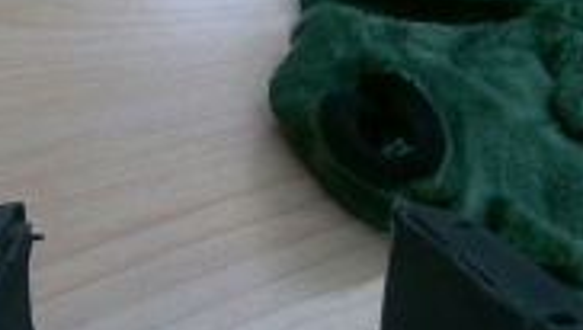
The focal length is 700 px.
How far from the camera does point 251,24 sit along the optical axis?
0.899 ft

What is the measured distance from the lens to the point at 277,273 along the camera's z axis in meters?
0.207

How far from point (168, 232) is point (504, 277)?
0.136 meters

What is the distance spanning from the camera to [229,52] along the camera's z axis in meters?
0.261

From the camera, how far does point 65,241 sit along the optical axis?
0.634ft

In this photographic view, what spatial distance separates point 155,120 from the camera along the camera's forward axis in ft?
0.757

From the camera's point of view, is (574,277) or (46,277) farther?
(574,277)

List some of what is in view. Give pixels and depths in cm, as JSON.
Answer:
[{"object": "green garment", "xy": [581, 104], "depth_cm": 25.0}]

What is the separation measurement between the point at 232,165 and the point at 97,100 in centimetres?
5.0

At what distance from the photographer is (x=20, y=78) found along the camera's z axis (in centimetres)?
22.6

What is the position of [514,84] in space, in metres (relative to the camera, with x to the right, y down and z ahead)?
(0.074, -0.027, 0.264)

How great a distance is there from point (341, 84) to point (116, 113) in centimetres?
7.3

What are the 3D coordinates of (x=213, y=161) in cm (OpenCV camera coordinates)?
(-2.6, -0.1, 22.7)

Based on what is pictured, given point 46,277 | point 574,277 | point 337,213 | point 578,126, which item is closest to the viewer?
point 46,277

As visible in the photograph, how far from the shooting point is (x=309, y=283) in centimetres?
20.9

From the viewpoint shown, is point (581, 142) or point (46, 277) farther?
point (581, 142)

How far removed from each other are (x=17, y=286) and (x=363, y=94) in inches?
5.78

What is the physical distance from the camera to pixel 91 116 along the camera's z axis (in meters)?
0.224
